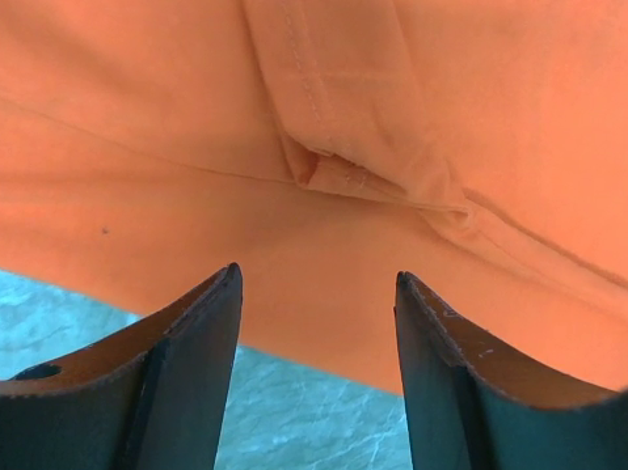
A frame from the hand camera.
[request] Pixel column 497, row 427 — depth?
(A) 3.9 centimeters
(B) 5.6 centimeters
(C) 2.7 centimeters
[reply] (B) 5.6 centimeters
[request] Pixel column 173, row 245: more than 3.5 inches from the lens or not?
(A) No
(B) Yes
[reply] (B) Yes
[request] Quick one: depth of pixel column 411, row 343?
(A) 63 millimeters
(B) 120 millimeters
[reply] (B) 120 millimeters
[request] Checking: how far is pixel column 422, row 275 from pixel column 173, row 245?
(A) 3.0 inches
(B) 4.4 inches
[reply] (B) 4.4 inches
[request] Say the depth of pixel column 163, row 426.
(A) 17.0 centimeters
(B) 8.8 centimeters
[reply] (B) 8.8 centimeters
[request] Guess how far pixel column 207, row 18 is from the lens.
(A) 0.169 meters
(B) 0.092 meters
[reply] (A) 0.169 meters
